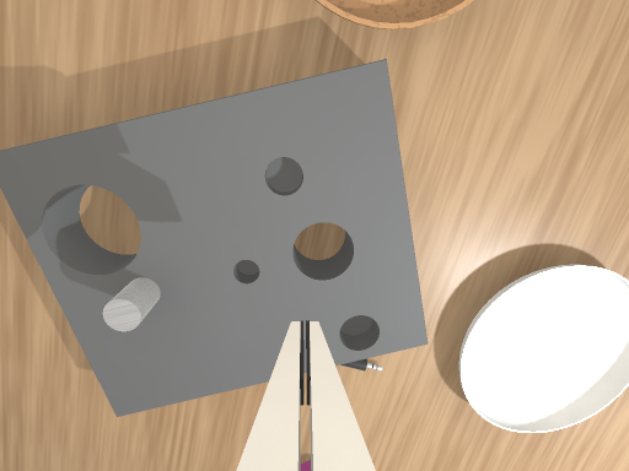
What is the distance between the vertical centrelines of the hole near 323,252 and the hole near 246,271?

approx. 4.6 centimetres

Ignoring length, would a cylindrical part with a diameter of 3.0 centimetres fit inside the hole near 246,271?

no

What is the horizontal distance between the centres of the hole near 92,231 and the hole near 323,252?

approx. 12.7 centimetres

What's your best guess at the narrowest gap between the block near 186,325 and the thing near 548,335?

approx. 3.6 centimetres

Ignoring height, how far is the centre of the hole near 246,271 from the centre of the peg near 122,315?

approx. 6.0 centimetres

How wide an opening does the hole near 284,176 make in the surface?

approx. 2.1 centimetres

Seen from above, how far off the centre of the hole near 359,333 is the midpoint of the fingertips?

approx. 5.5 centimetres

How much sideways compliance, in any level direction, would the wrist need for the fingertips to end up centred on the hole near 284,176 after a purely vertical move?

approx. 5.8 centimetres

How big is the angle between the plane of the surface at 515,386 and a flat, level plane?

approx. 0°

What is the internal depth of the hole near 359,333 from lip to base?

approx. 1.7 centimetres

